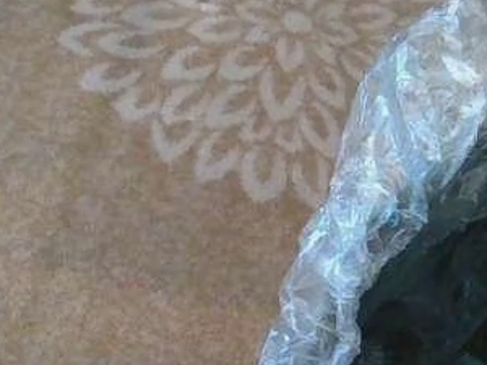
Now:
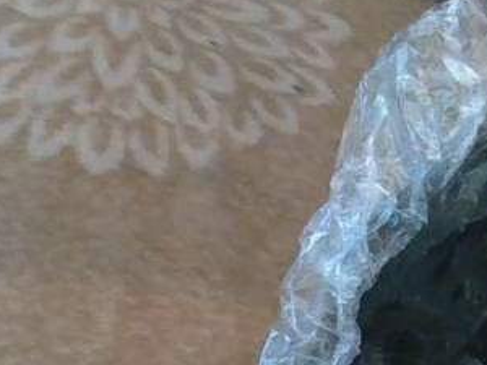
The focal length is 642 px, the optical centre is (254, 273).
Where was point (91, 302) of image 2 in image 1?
[247, 330]
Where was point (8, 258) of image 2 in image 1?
[171, 277]
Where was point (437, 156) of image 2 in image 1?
moved
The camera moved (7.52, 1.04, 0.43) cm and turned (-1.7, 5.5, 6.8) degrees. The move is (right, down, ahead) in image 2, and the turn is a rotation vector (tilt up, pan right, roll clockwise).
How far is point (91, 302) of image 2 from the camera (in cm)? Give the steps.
Match in image 1: (247, 330)
Lens distortion: small
Without the rotation = (247, 330) rotated by (1.7, -5.5, -6.8) degrees = (191, 315)
Disparity in x = 191 − 91 = 100 px
Pixels from centre = 191 − 254 = -63 px
Depth = (focal length × move right − pixels from centre × move ahead) ÷ disparity = (642 × 7.52 − (-63) × 0.43) ÷ 100 = (4827.84 − (-27.09)) ÷ 100 = 4854.93 ÷ 100 = 48.5 cm
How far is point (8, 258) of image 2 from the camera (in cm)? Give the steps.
Match in image 1: (171, 277)
Lens distortion: small
Without the rotation = (171, 277) rotated by (1.7, -5.5, -6.8) degrees = (107, 272)
Disparity in x = 107 − 8 = 99 px
Pixels from centre = 107 − 254 = -147 px
Depth = (focal length × move right − pixels from centre × move ahead) ÷ disparity = (642 × 7.52 − (-147) × 0.43) ÷ 99 = (4827.84 − (-63.21)) ÷ 99 = 4891.05 ÷ 99 = 49.4 cm
